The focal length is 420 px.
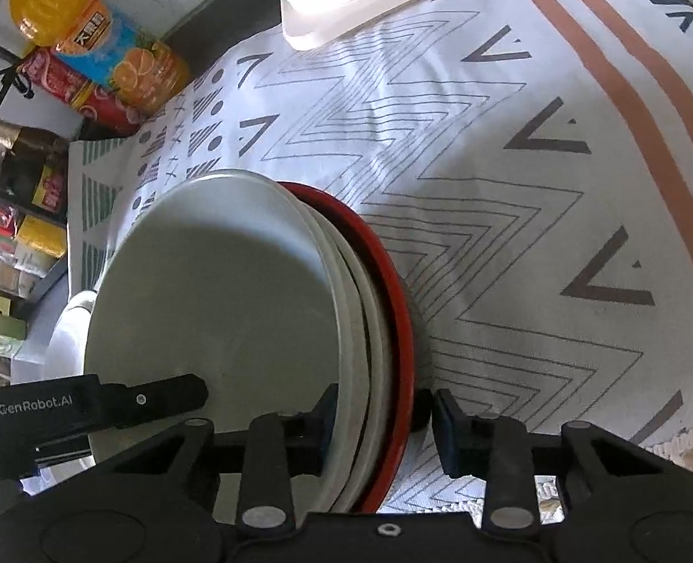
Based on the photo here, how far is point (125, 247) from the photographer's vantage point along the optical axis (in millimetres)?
168

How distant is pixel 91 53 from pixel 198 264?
1.156ft

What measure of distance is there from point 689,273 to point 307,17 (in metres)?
0.332

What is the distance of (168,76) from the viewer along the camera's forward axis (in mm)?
416

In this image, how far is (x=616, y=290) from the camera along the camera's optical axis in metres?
0.165

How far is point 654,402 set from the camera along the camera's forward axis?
146 mm

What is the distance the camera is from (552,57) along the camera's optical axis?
0.682ft

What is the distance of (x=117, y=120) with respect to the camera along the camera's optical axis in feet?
1.488

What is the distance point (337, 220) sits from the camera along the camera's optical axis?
0.137 metres

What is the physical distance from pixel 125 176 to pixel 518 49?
16.97 inches

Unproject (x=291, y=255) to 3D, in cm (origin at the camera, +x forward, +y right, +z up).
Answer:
(17.1, -2.2, 1.1)

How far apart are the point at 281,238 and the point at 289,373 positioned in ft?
0.203

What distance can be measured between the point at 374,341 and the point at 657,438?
0.145m

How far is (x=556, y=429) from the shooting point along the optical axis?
0.166 meters

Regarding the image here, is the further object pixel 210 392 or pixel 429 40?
pixel 429 40

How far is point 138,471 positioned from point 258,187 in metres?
0.093

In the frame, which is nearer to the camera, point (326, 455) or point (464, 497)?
point (326, 455)

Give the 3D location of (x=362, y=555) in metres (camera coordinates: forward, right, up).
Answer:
(0.049, 0.001, -0.037)

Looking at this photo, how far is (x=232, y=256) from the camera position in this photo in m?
0.179

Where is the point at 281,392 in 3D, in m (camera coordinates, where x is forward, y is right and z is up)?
(0.186, -0.030, -0.050)

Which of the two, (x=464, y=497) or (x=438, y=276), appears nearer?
(x=464, y=497)

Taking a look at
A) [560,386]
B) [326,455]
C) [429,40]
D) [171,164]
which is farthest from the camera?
[171,164]

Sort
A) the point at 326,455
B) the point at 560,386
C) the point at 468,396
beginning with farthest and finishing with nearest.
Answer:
the point at 468,396 > the point at 560,386 > the point at 326,455
